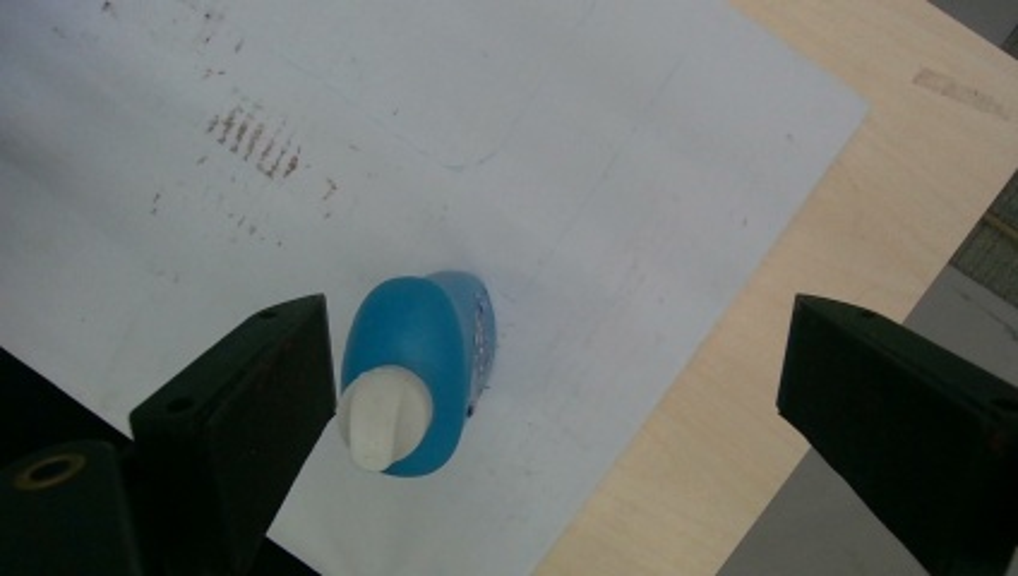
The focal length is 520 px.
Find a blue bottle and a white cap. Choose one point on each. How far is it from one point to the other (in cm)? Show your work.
Blue bottle: pixel (418, 356), depth ≈ 19.9 cm
White cap: pixel (382, 414), depth ≈ 18.0 cm
Gap in the image plane ≈ 2.0 cm
Depth gap = 19.9 - 18.0 = 1.9 cm
Total distance = √(gap in the image plane² + depth gap²) = √(2.0² + 1.9²) = 2.8 cm
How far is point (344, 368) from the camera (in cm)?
20.5
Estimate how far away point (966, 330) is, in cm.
101.5
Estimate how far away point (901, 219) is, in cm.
37.6
